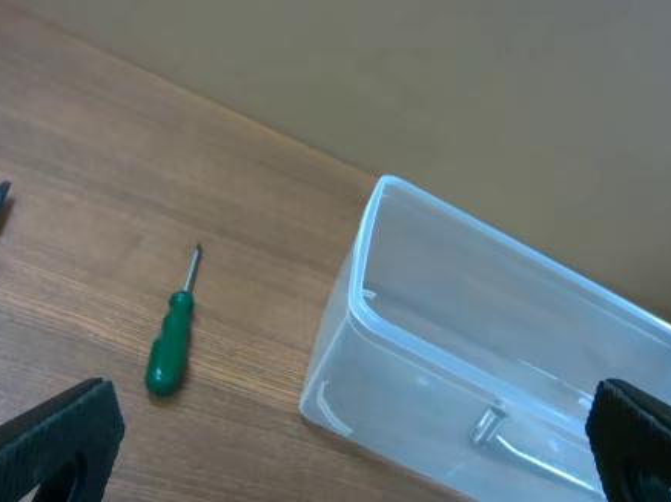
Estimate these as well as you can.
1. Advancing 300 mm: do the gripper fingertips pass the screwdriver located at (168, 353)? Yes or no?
yes
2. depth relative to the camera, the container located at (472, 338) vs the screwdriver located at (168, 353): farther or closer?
farther
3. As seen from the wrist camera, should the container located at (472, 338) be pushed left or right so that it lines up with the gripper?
left
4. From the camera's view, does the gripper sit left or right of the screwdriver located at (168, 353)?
right
